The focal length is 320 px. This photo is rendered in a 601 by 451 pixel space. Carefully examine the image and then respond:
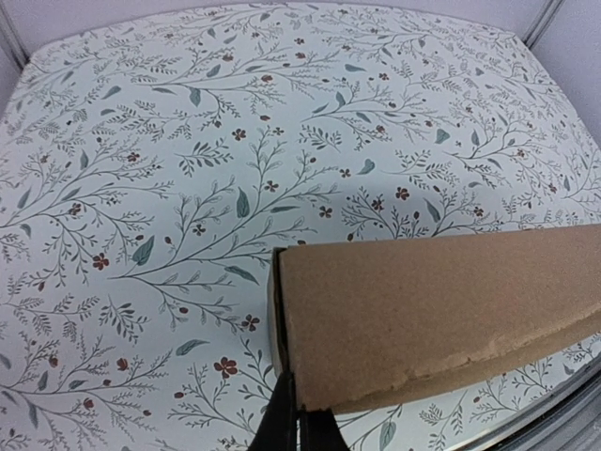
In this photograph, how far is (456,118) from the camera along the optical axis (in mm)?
411

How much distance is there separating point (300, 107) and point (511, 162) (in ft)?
1.03

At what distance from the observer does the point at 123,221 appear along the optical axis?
300 millimetres

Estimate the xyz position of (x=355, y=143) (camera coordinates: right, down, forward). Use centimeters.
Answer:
(6.9, -9.2, 36.8)

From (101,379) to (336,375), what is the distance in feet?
0.89

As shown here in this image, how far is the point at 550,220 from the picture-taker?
1.174ft

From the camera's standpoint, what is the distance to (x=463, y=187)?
0.36 meters

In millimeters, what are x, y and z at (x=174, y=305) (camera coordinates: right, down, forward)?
(-113, 78, 272)

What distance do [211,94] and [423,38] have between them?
0.40 m

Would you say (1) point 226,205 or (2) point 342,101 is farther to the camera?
(2) point 342,101

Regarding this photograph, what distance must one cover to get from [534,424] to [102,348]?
47.1cm

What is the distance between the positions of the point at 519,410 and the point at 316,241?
0.984 ft

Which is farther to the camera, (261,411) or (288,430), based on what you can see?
(261,411)

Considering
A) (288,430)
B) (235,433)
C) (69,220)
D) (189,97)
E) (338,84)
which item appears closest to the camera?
(288,430)

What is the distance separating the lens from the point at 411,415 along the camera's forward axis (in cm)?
24.8

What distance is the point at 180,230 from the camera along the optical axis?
30.3 centimetres

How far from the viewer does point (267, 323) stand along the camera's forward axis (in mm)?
275

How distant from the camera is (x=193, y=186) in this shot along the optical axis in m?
0.33

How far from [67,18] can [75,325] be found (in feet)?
1.77

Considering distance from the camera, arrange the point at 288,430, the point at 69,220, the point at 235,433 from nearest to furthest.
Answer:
1. the point at 288,430
2. the point at 235,433
3. the point at 69,220

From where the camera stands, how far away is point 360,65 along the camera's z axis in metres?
0.43

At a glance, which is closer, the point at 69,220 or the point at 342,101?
the point at 69,220

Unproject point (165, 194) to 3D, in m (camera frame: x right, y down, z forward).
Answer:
(-0.139, -0.028, 0.318)
